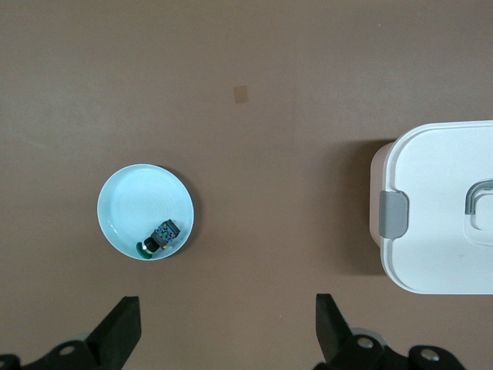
Swinging the camera left or right: which one points it more at the grey clip? Answer: right
Going by the picture, should the grey clip be shifted left or right to make it less off-centre? Answer: left
Splitting the image down the middle and listing items per half, on which half's list, left or right, does the box at (x=440, y=207) appear? Answer: right
